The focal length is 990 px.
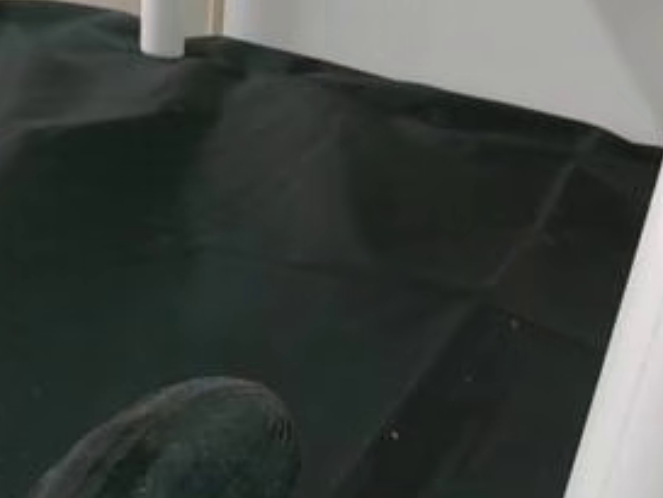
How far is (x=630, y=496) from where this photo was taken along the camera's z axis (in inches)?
3.67

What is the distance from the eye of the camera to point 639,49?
1.870 feet

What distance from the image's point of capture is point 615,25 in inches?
22.59

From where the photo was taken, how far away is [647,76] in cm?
57.1

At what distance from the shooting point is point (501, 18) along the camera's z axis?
604mm

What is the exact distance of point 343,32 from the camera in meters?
0.646

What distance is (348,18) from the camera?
643 millimetres

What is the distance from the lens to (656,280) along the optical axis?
0.089 m

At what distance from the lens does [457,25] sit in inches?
24.25
